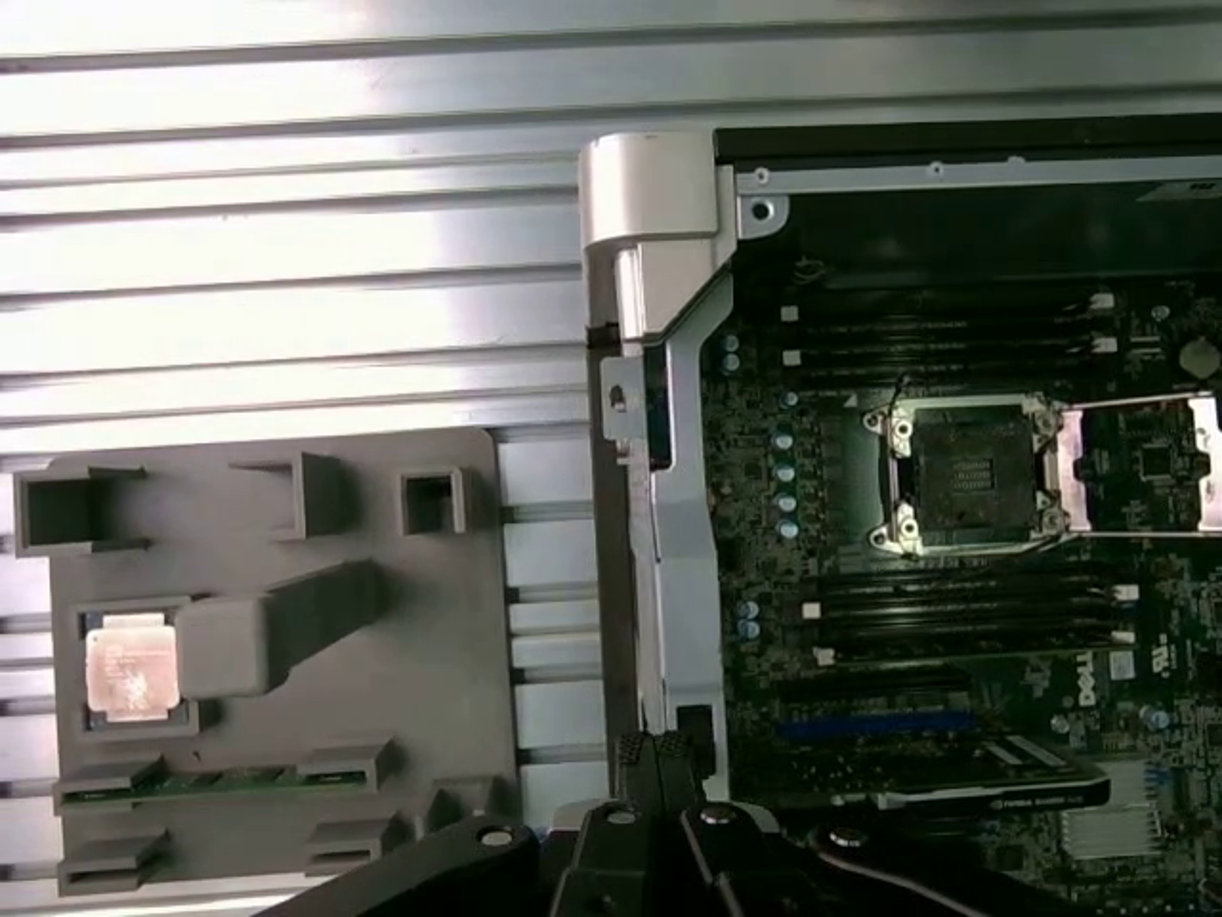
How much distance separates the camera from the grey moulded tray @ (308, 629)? Around 28 centimetres.
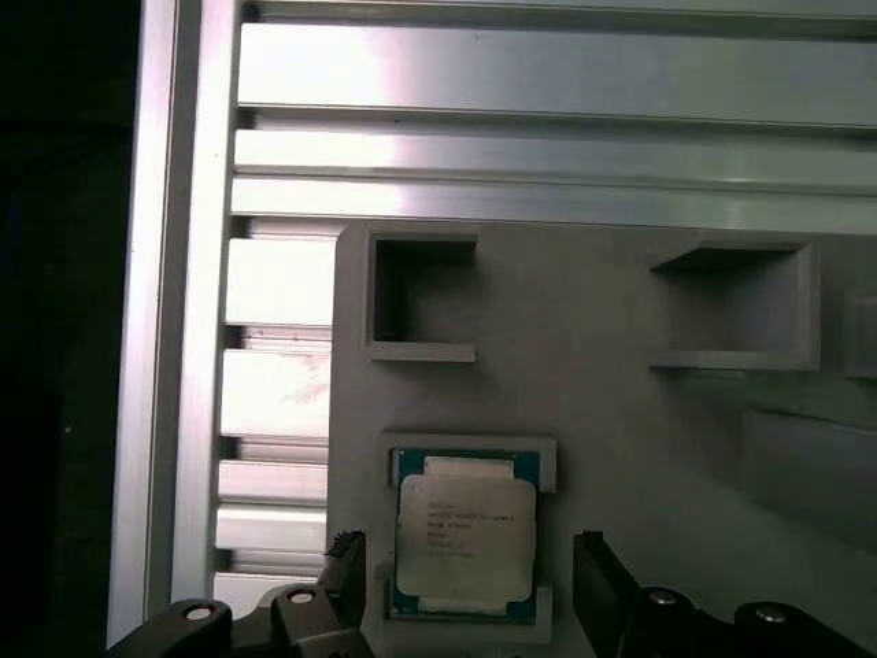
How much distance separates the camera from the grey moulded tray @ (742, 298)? Around 17 centimetres.
